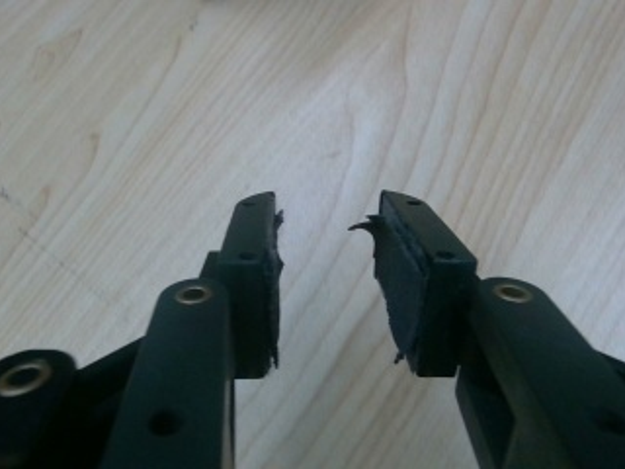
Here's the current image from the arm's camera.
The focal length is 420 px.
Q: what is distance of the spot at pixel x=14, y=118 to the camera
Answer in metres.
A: 0.209 m
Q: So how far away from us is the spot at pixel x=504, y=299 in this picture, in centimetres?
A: 7.5 cm
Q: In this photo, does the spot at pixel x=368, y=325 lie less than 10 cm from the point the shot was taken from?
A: Nope
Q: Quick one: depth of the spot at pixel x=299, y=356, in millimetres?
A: 141 mm
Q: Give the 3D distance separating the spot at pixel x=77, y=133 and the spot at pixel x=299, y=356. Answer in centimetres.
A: 15.1 cm
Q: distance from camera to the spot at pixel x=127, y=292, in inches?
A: 6.3 in
